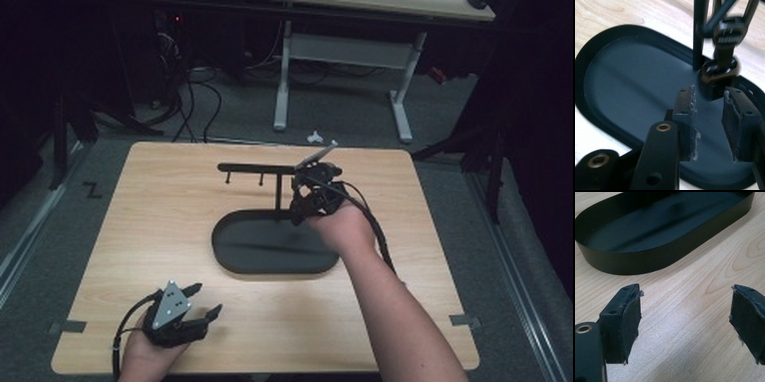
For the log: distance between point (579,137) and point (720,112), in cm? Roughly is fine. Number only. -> 21
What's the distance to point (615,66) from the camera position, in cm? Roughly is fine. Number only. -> 28
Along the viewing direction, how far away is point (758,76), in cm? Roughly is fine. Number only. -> 25
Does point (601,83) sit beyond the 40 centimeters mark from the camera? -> No.
